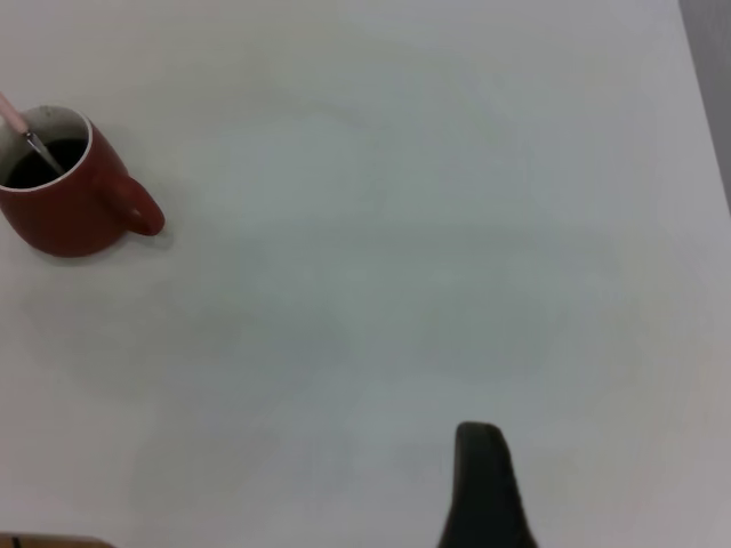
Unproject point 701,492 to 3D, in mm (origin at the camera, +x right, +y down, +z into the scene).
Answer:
(224, 140, 459)

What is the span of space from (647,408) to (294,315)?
0.260 metres

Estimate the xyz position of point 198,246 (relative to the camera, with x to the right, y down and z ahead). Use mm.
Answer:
(-128, -27, 554)

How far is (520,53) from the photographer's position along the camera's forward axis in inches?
26.02

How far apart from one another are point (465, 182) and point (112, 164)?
0.919ft

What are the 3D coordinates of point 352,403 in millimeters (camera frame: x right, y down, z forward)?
(-5, 87, 489)

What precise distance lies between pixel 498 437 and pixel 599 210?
215 mm

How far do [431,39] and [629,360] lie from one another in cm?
35.6

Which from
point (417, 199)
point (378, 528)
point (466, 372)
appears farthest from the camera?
point (417, 199)

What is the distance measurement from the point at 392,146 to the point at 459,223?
3.78 inches

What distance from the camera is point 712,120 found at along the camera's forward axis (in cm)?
62.9

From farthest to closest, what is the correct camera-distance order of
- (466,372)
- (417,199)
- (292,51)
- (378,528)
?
(292,51), (417,199), (466,372), (378,528)

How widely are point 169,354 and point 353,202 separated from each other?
0.191 metres

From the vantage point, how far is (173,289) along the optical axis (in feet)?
1.753

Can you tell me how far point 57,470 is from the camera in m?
0.466

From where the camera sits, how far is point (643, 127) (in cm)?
61.5

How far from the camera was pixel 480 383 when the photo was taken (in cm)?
49.7

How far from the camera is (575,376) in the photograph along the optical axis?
0.500 m

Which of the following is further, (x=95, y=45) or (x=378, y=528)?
(x=95, y=45)

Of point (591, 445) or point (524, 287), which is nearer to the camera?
point (591, 445)

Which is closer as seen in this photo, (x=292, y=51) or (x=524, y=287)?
(x=524, y=287)

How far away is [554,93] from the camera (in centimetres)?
63.6

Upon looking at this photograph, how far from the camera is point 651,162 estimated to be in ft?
1.954
